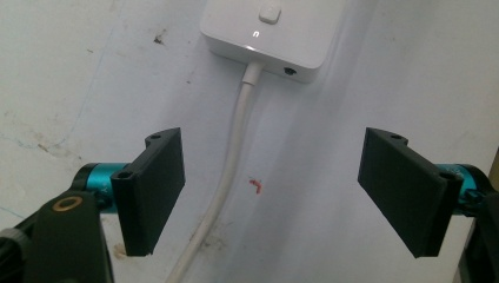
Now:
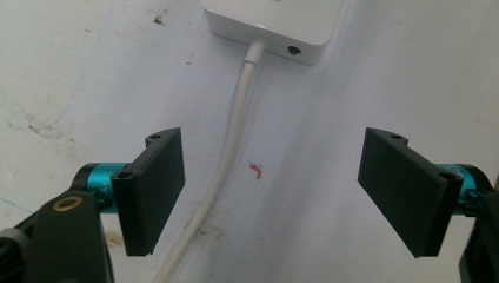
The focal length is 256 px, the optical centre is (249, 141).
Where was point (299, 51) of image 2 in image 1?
[295, 72]
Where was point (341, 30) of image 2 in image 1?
[336, 47]
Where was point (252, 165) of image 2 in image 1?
[252, 180]
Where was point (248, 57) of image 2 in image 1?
[246, 78]
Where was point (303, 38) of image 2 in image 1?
[298, 61]
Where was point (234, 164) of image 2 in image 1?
[235, 179]
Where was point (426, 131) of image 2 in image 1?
[417, 146]
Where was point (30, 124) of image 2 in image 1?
[39, 143]
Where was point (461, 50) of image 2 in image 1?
[451, 66]
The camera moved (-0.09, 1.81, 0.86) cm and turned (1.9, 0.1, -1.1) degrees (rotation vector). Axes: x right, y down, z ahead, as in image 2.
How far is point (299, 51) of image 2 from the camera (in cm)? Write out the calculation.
In image 1: (295, 72)
Lens distortion: small
With the camera's turn undone = (295, 72) rotated by (-1.9, -0.1, 1.1) degrees = (295, 82)
Disparity in y = 82 - 51 = 31 px
Pixels from centre = 82 - 141 = -59 px
Depth = (focal length * move down - pixels from centre * move ahead) / disparity = (256 * 1.81 - (-59) * 0.86) / 31 = (463.36 - (-50.74)) / 31 = 514.1 / 31 = 16.6 cm
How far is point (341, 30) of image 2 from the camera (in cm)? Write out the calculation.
In image 1: (336, 47)
Lens distortion: small
With the camera's turn undone = (336, 47) rotated by (-1.9, -0.1, 1.1) degrees = (336, 58)
Disparity in y = 58 - 30 = 28 px
Pixels from centre = 58 - 141 = -83 px
Depth = (focal length * move down - pixels from centre * move ahead) / disparity = (256 * 1.81 - (-83) * 0.86) / 28 = (463.36 - (-71.38)) / 28 = 534.74 / 28 = 19.1 cm
